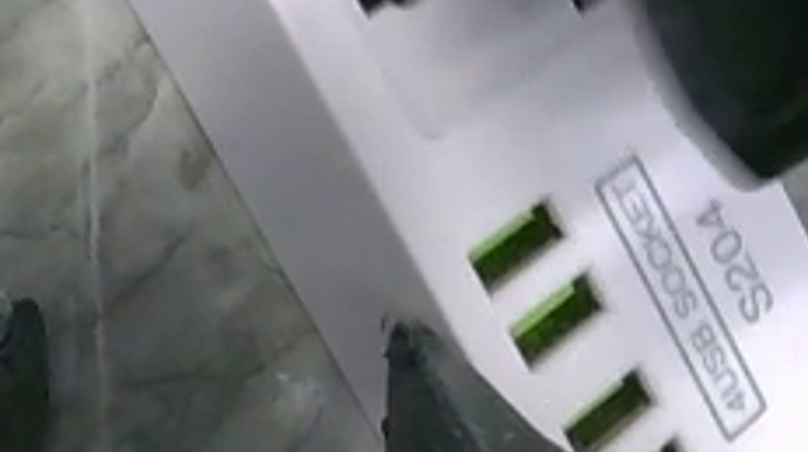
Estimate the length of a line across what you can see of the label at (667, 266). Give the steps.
Physical size ≈ 3.3 cm
Edge pixels: (617, 170), (750, 425)
Size in the image = √((750 - 617)² + (425 - 170)²) = 288 px
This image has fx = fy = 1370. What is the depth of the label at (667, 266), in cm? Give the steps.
Depth = focal length · physical size / size in the image = 1370 · 3.3 / 288 = 15.7 cm
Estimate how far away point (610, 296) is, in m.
0.150
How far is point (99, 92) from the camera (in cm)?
16.1
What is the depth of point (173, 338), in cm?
16.2
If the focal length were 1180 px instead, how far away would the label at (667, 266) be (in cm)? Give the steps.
Depth = focal length · physical size / size in the image = 1180 · 3.3 / 288 = 13.5 cm
